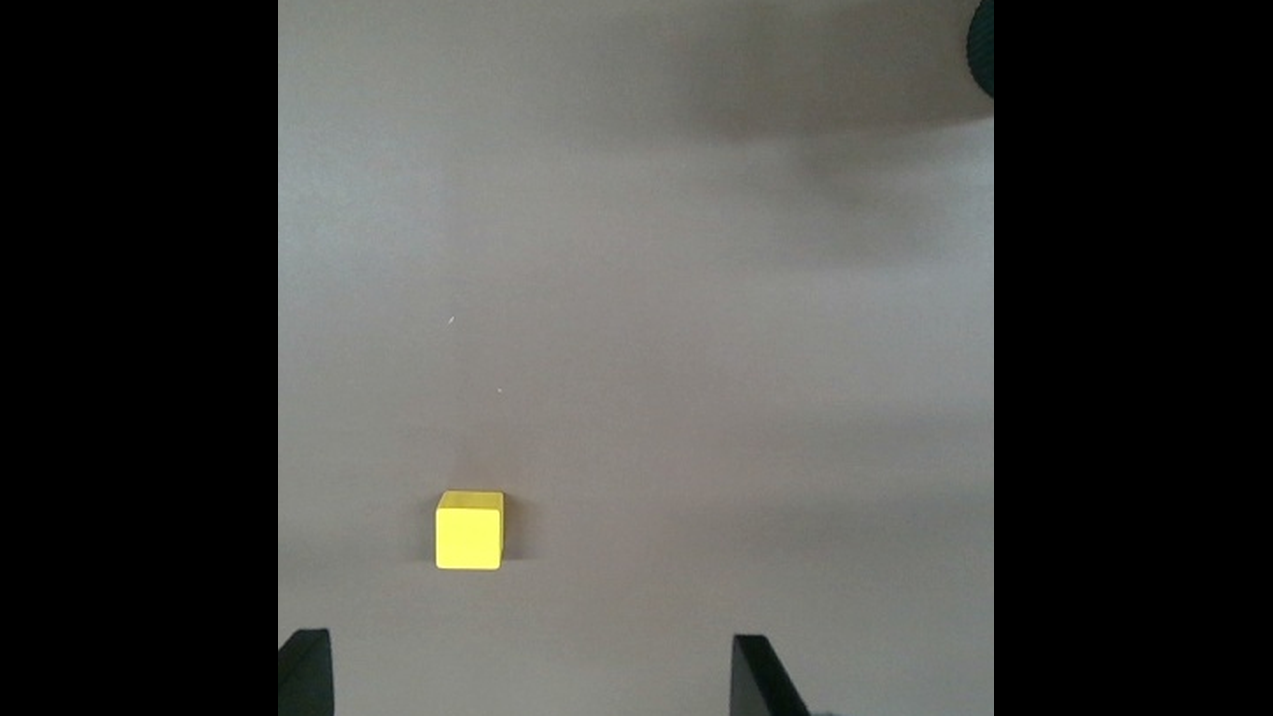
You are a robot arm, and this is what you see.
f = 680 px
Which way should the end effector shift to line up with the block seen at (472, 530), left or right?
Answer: left
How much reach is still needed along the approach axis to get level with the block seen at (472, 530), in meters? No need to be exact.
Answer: 0.36 metres
